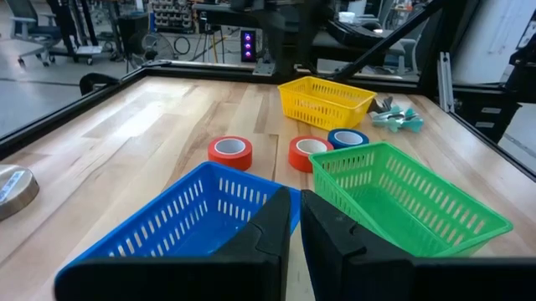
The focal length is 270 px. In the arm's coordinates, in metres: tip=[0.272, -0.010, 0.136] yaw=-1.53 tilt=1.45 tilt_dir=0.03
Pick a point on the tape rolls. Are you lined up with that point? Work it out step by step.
Tape rolls: at (230, 150)
Spot straight below the gripper: below the image
Offset right in the image ~ -0.059 m
Offset up in the image ~ 0.259 m
Image right, in the arm's axes = (cos(yaw), sin(yaw)) = (cos(-1.53), sin(-1.53)) = (0.041, -0.999)
Image up, in the arm's axes = (-sin(yaw), cos(yaw)) = (0.999, 0.041)
Move = offset right * image right + offset up * image up = -0.059 * (0.041, -0.999) + 0.259 * (0.999, 0.041) = (0.256, 0.070) m
Goal = tip + move = (0.272, -0.010) + (0.256, 0.070) = (0.528, 0.060) m
Length of the move = sqrt(0.256**2 + 0.070**2) = 0.265 m
Lined up (within 0.02 m)? 0.265 >= 0.02, so no
